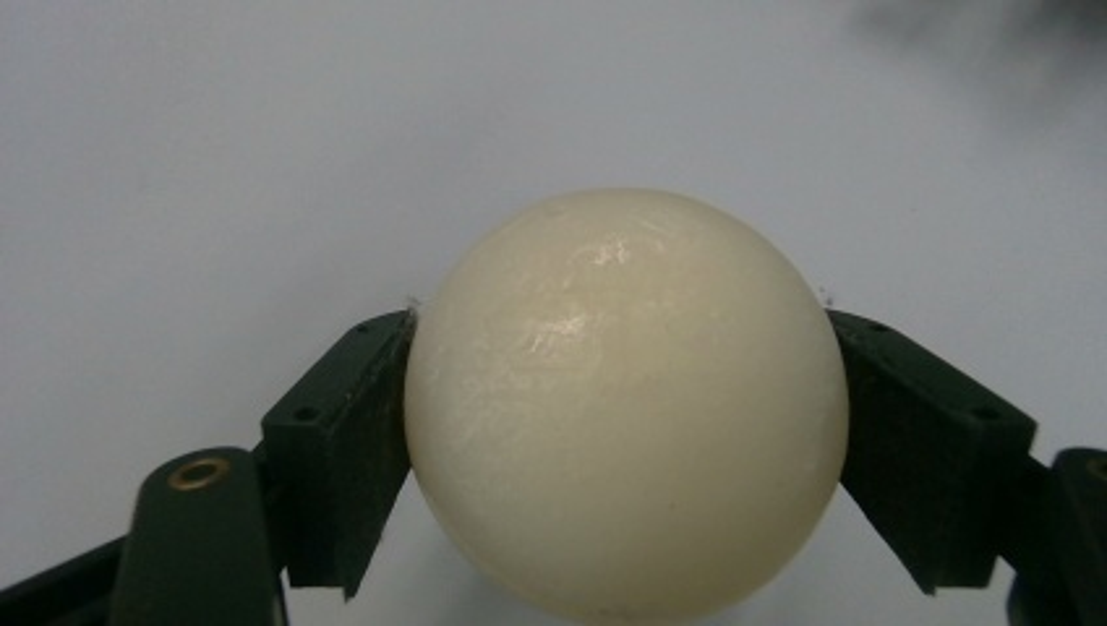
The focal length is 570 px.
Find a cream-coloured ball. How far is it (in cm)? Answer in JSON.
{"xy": [627, 410], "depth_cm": 7.1}
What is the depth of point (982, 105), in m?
0.192
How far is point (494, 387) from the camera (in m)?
0.074
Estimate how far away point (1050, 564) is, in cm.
6.2
